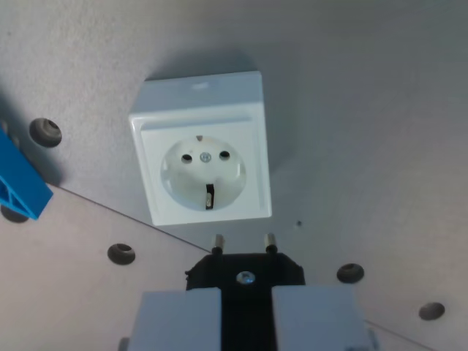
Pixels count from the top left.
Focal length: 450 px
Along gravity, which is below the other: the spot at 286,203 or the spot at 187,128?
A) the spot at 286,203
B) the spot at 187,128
A)
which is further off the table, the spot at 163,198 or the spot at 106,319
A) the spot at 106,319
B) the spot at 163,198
B)
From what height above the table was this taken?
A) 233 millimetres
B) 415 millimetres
A)
